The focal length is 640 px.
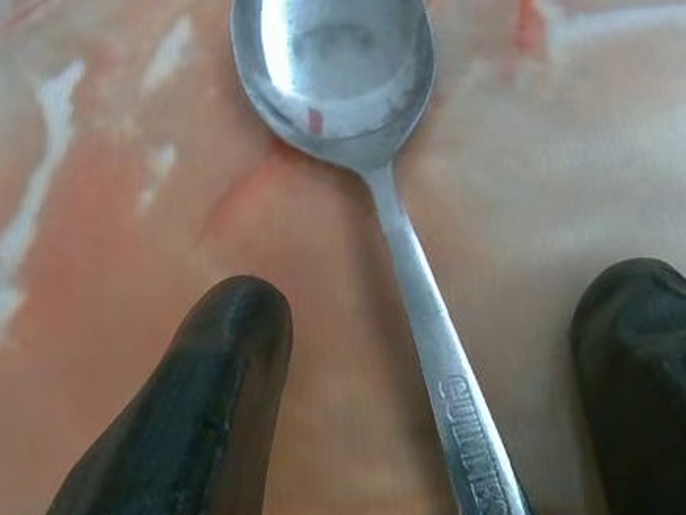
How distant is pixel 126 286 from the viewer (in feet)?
0.424

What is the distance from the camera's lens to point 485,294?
4.33 inches

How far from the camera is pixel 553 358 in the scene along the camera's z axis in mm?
102

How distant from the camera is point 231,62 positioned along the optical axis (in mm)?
153

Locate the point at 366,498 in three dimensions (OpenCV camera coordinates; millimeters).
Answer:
(4, 38, 98)

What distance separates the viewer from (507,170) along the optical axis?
0.399ft

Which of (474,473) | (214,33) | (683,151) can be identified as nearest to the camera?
(474,473)

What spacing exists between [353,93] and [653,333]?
0.074m

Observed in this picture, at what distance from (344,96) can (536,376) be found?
0.216 feet

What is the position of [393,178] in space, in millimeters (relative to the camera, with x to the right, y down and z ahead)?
(10, -15, 125)

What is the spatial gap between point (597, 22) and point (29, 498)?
5.68 inches

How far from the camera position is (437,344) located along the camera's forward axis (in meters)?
0.104

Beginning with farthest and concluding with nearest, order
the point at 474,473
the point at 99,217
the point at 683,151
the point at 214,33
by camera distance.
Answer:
the point at 214,33 → the point at 99,217 → the point at 683,151 → the point at 474,473

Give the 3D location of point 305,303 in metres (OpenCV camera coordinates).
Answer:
(-0.007, 0.009, 0.118)

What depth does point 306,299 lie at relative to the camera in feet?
0.387

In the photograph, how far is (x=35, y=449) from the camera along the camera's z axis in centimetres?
11.7

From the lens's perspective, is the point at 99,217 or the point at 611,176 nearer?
the point at 611,176

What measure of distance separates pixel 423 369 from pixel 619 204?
0.156ft

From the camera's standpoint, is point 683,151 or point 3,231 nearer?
point 683,151

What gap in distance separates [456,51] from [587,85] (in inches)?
1.15

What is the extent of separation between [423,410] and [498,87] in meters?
0.070

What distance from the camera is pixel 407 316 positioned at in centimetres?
11.1
